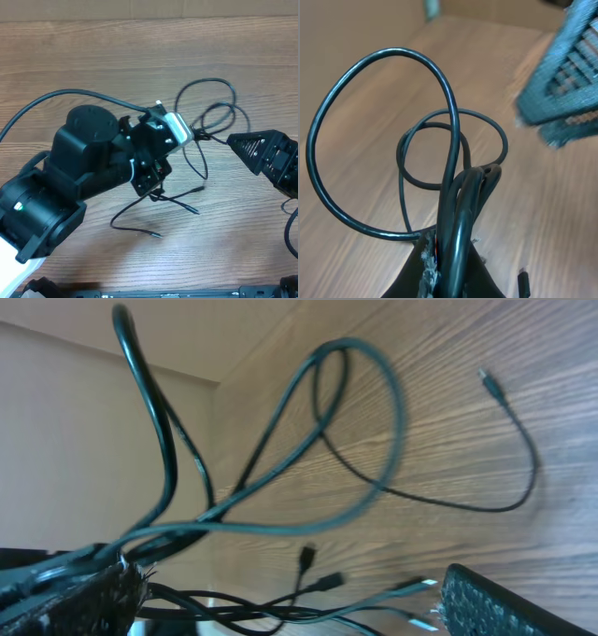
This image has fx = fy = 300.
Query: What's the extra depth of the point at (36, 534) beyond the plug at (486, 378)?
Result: The front-to-back separation from the plug at (486, 378) back to the point at (36, 534) is 42.3 centimeters.
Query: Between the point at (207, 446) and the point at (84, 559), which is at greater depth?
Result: In this photo, of the point at (207, 446) and the point at (84, 559), the more distant one is the point at (207, 446).
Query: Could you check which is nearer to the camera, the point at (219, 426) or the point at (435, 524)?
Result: Comparing the point at (219, 426) and the point at (435, 524), the smaller distance from the camera belongs to the point at (435, 524).
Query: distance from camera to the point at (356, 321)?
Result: Judging by eye, the point at (356, 321) is 53.7 centimeters from the camera.
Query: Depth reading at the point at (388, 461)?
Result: From where the picture was taken, the point at (388, 461) is about 45.5 centimeters away.
